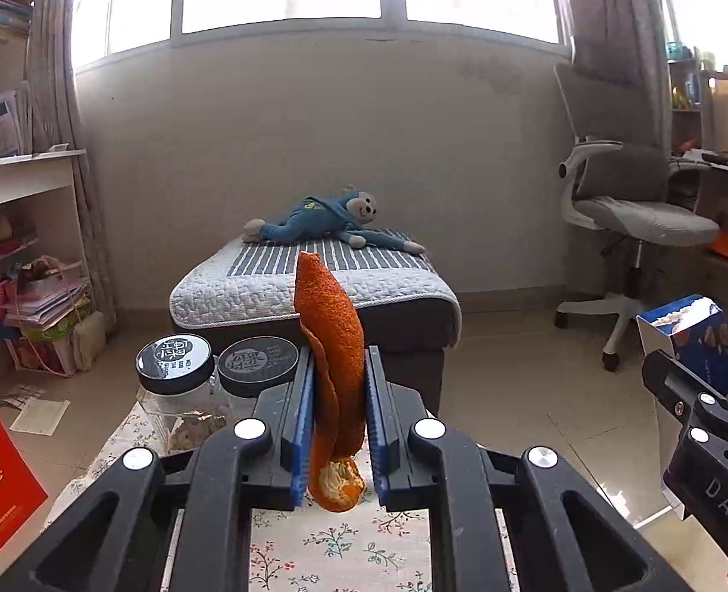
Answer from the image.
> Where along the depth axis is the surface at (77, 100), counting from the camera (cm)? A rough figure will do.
Roughly 83 cm
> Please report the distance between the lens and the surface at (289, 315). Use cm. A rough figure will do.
Roughly 65 cm
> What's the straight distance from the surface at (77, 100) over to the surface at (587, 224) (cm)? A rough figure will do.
Roughly 179 cm
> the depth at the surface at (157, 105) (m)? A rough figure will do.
Roughly 0.99 m
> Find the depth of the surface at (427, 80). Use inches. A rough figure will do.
Roughly 42 in
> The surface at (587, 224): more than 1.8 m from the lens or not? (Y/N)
N
